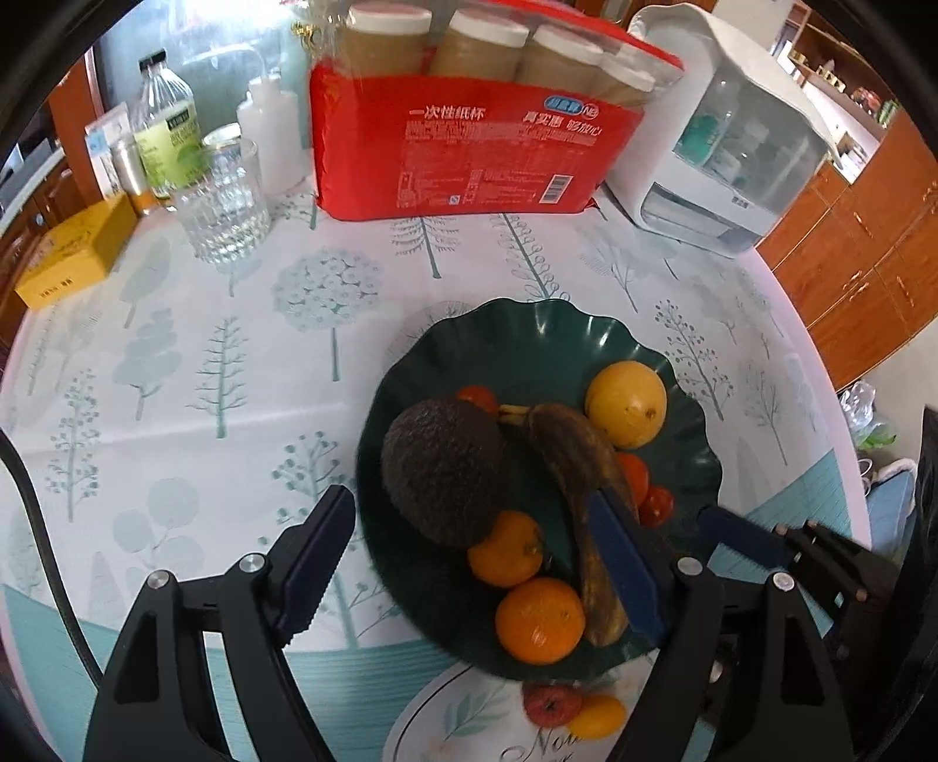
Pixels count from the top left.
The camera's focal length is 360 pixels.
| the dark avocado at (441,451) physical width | 5 cm |
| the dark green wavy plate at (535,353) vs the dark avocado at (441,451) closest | the dark avocado |
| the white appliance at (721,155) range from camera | 27 cm |
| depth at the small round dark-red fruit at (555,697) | 14 cm |
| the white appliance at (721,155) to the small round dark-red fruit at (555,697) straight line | 53 cm |
